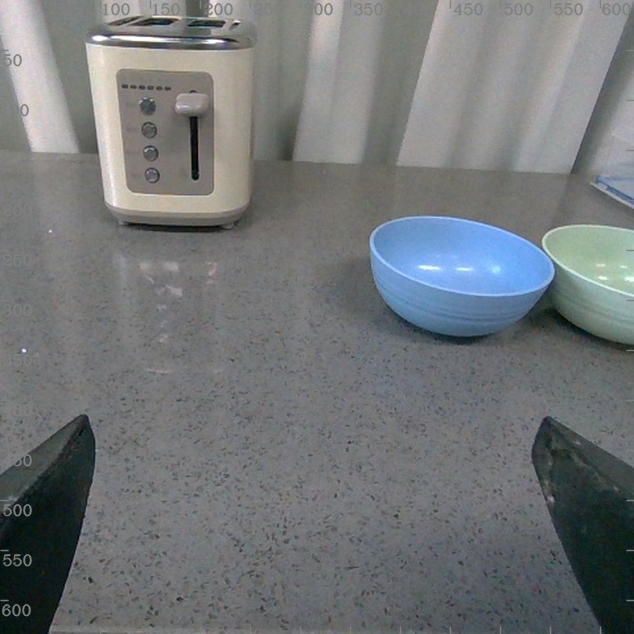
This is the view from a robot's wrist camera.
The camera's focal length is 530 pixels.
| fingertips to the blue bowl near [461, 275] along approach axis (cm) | 33.0 |
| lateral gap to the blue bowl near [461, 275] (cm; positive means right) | 16.3 |
